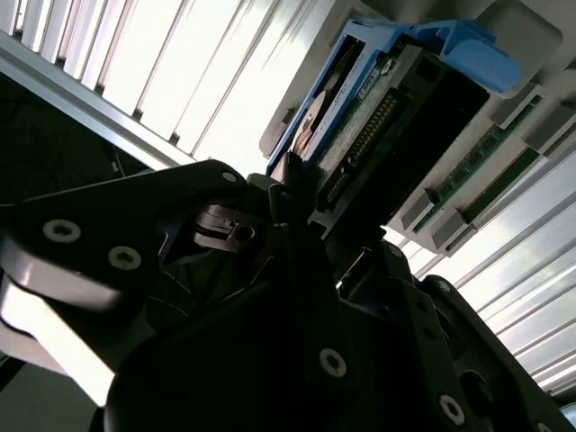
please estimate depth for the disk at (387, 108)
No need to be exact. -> 11 centimeters
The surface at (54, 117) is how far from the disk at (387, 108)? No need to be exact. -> 146 centimeters
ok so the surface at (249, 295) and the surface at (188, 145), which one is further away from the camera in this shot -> The surface at (188, 145)
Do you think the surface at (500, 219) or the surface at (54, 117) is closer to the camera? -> The surface at (500, 219)
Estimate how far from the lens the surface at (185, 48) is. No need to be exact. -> 30 centimeters
